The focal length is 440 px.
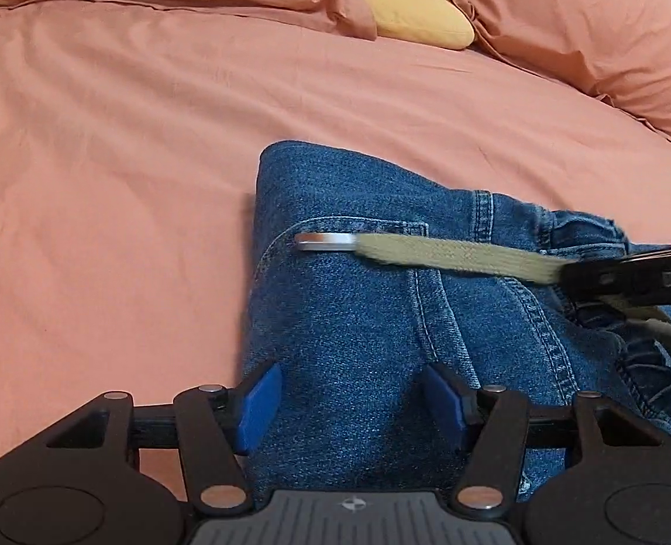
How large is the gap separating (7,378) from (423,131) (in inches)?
14.20

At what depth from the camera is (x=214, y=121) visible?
12.50 inches

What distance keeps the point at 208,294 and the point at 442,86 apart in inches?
14.81

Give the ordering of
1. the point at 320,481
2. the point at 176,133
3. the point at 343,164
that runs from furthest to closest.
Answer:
the point at 176,133 → the point at 343,164 → the point at 320,481

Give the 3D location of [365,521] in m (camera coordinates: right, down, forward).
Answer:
(0.004, 0.037, 0.056)

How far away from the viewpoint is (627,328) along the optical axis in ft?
0.539

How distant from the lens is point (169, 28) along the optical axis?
43.4 centimetres

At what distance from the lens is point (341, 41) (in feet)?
1.597

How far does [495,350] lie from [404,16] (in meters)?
0.566

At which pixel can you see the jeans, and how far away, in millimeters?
[351,319], 156 millimeters

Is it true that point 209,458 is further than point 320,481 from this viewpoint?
No

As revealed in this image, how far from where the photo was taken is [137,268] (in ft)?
0.690

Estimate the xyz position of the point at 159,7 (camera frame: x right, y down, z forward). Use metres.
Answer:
(-0.243, -0.365, 0.480)

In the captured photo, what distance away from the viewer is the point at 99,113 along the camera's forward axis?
30.3cm

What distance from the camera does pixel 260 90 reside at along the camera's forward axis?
0.363 metres

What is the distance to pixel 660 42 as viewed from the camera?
56.1 centimetres

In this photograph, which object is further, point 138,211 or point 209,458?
point 138,211

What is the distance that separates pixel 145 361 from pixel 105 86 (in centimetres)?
29.1
